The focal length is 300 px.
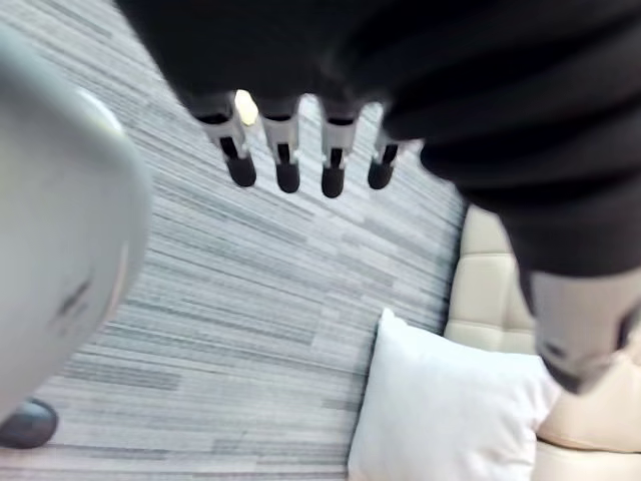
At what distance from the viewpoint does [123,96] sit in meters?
0.513

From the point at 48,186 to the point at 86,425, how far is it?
0.489m

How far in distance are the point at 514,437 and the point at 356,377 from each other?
1.080 ft

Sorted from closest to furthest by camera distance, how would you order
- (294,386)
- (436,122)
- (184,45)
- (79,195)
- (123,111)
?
(436,122) < (184,45) < (79,195) < (123,111) < (294,386)

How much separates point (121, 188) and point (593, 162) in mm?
232

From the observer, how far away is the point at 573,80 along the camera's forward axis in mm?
71

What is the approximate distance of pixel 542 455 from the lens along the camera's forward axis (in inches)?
22.22

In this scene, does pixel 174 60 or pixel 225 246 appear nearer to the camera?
pixel 174 60

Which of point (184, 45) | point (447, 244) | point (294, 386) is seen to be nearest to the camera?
point (184, 45)

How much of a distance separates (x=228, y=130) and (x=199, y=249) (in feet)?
1.485

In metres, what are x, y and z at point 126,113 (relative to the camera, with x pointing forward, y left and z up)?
(0.514, 0.343, 0.233)

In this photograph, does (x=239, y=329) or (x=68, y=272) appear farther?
(x=239, y=329)

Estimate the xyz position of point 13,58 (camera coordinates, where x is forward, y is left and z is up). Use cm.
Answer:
(14.6, 15.7, 9.6)

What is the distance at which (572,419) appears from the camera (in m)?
0.556

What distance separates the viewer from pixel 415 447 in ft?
1.897

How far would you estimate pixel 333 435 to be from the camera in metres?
0.685

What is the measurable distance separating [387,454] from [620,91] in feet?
2.322

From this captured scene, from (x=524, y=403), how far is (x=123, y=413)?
0.670 m

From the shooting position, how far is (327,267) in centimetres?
70.1

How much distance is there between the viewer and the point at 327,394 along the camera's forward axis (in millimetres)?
683

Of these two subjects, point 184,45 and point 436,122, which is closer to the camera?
point 436,122

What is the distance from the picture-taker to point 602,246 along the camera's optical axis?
0.098m

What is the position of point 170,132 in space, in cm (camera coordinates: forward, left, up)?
(54.7, 28.5, 21.3)
